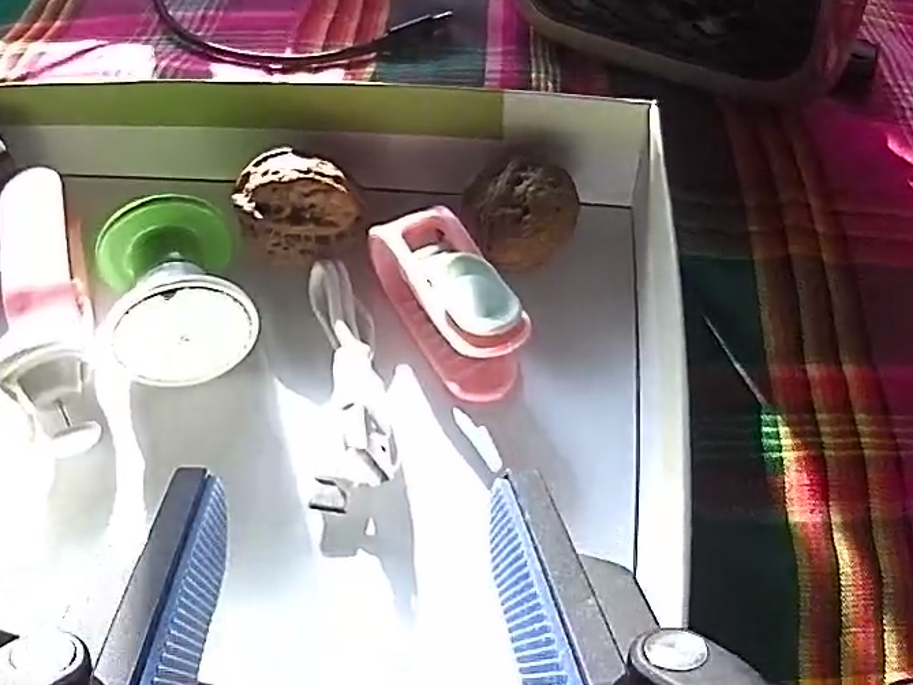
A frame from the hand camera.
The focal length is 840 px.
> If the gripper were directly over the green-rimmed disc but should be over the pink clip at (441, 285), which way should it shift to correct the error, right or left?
right
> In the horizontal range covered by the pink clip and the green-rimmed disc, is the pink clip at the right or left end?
right
